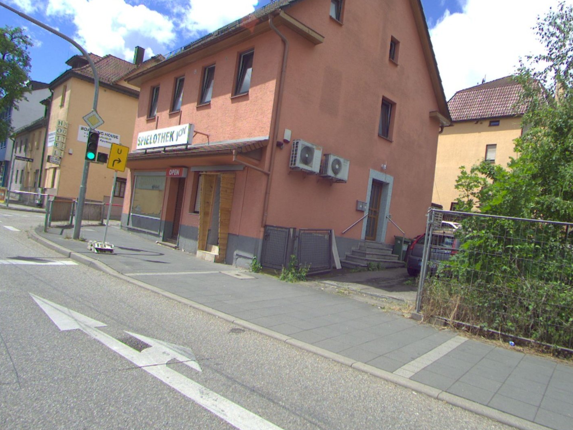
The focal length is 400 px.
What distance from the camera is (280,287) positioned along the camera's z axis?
28.8 ft

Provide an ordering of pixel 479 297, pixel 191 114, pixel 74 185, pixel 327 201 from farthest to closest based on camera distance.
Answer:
pixel 74 185, pixel 191 114, pixel 327 201, pixel 479 297

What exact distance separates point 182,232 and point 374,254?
6483 mm

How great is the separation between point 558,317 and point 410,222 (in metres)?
9.78

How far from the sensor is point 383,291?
30.6 feet

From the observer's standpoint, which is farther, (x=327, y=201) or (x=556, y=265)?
(x=327, y=201)

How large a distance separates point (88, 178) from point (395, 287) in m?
24.1

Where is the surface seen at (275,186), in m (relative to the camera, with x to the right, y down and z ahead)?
(-0.27, -0.74, 11.01)

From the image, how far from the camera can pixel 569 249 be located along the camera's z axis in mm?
7336

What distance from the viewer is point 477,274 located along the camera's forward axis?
6.59 m

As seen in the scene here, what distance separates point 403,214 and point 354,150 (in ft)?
11.9

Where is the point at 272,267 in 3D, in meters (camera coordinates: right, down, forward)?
(-0.34, 1.32, 10.42)

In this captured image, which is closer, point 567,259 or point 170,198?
point 567,259

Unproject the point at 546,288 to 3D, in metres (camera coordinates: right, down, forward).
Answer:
(4.14, 1.12, 5.96)

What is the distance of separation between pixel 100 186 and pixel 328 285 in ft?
77.2

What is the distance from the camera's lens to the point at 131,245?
13.4 metres

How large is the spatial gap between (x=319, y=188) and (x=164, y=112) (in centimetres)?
765

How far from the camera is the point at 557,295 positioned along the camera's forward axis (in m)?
5.72

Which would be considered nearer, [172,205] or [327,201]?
[327,201]

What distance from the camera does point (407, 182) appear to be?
15042 mm

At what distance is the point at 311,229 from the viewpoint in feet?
39.2

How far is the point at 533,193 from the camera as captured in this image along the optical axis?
21.6ft

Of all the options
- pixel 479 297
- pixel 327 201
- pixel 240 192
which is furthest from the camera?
pixel 327 201
